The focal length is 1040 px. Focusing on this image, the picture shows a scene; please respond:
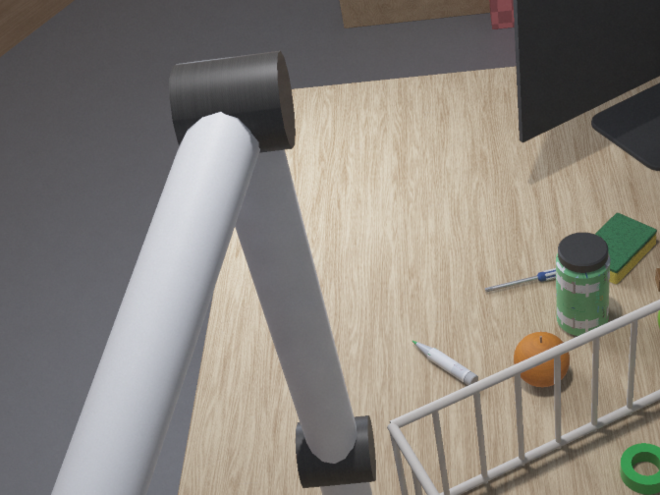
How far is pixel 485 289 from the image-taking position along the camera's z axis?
138.9cm

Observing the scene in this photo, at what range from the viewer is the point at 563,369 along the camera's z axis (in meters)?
1.233

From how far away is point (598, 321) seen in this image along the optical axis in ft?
4.242

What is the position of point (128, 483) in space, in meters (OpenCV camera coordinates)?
(-0.110, 0.129, 0.572)

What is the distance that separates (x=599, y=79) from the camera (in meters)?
1.456

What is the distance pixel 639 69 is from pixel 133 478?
1135mm

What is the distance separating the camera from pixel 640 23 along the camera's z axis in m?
1.434

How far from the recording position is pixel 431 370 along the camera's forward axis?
1313mm

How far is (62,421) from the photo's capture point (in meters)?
2.286

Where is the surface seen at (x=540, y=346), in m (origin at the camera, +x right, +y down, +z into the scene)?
(0.252, 0.118, 1.233)

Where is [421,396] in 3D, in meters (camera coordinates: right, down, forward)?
(0.114, 0.185, 1.286)

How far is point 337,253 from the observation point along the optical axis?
4.922 feet

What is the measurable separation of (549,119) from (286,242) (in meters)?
0.792

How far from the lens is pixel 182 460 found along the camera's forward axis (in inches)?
84.89

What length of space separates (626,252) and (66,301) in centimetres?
159.3
